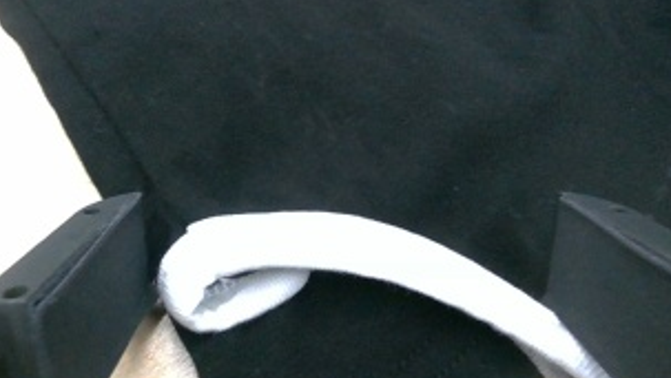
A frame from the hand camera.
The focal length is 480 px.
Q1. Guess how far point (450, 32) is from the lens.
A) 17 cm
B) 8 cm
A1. A

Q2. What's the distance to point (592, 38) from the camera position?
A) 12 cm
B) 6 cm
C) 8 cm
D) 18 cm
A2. D

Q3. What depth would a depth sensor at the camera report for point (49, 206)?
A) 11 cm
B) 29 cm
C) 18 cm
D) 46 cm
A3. A

